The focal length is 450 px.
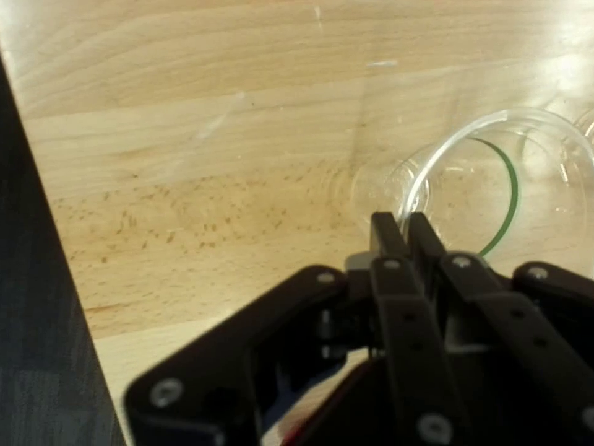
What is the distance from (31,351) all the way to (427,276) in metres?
1.25

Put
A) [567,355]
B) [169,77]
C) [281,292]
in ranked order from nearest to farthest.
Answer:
1. [567,355]
2. [281,292]
3. [169,77]

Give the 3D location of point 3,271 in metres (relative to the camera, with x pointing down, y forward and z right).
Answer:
(0.111, 1.097, -0.664)

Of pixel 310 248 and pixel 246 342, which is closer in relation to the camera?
pixel 246 342

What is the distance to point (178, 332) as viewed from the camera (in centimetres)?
27.2

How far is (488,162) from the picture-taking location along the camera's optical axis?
0.26 metres

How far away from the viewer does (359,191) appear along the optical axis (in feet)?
0.85

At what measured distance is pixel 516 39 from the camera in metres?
0.24

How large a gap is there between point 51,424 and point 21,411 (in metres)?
0.08

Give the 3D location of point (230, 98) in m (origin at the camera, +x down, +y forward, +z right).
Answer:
(-0.066, 0.244, -0.035)

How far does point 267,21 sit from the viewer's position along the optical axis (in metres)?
0.24

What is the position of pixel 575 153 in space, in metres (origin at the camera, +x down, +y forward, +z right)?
(-0.042, 0.259, 0.166)

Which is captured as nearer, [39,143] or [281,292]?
[281,292]

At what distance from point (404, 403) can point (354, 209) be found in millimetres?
196

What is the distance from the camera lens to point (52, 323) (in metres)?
1.14

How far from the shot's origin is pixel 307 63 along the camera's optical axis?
0.24 meters

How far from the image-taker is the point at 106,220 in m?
0.25

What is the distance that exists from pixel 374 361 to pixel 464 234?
19.6cm

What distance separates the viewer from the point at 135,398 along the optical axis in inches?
3.17

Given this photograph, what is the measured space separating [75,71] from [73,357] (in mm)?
1102

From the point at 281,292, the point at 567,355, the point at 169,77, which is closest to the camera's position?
the point at 567,355

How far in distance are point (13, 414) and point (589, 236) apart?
4.442ft

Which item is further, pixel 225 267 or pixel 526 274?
pixel 225 267
